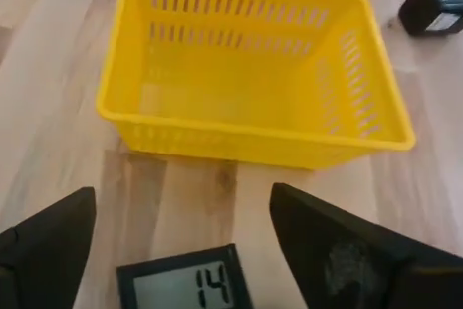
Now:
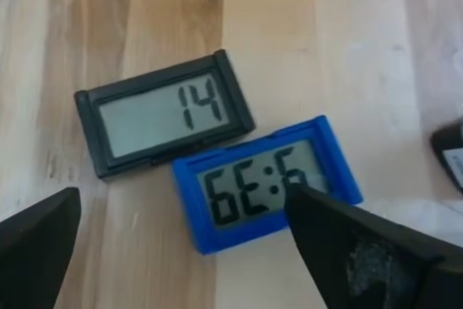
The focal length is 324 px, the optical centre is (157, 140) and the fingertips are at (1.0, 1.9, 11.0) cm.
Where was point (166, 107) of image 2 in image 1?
[185, 286]
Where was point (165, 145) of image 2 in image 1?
out of view
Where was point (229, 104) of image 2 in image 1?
[234, 291]
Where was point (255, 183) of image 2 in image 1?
out of view
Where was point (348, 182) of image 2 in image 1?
out of view
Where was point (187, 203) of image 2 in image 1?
out of view
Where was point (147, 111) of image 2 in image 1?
[171, 287]
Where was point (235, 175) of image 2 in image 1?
out of view
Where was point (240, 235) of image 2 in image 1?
out of view
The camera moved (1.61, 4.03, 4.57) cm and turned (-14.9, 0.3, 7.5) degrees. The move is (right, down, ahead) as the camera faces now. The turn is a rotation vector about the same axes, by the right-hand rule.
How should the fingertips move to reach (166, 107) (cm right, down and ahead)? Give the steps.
In image 1: (185, 286)
Lens distortion: small
Without the rotation = (185, 286) rotated by (14.9, -0.3, -7.5) degrees = (193, 189)
Disparity in y = 189 - 107 = 82 px
Pixels from centre = 189 - 140 = 49 px
Depth = (focal length * move down - pixels from centre * move ahead) / disparity = (324 * 4.03 - 49 * 4.57) / 82 = (1305.72 - 223.93) / 82 = 1081.79 / 82 = 13.2 cm
Right of the camera = (x - centre x) * depth / focal length = (166 - 157) * 13.2 / 324 = 0.4 cm
Down from the camera = (y - centre y) * depth / focal length = (107 - 140) * 13.2 / 324 = -1.3 cm
Offset = (right, down, depth) - fingertips = (0.4, -1.3, 13.2) - (1.0, 1.9, 11.0) = (-0.6, -3.2, 2.2) cm
Between the fingers? no
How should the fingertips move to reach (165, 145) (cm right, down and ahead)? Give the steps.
In image 1: out of view, so can't triangulate
Estimated depth ≈ 12.5 cm
Right of the camera = (x - centre x) * depth / focal length = (165 - 157) * 12.5 / 324 = 0.3 cm
Down from the camera = (y - centre y) * depth / focal length = (145 - 140) * 12.5 / 324 = 0.2 cm
Offset = (right, down, depth) - fingertips = (0.3, 0.2, 12.5) - (1.0, 1.9, 11.0) = (-0.7, -1.7, 1.5) cm
Between the fingers? no
